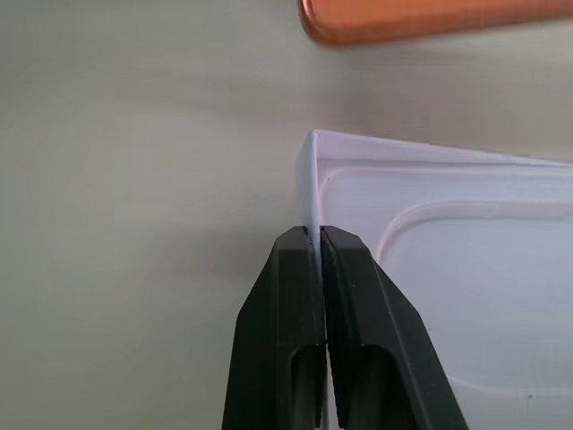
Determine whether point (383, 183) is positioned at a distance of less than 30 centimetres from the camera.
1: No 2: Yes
2

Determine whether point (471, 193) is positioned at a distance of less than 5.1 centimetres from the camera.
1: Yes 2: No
2

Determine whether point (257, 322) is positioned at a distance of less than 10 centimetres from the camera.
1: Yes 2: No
1

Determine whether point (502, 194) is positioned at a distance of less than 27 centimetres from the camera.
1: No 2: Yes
2

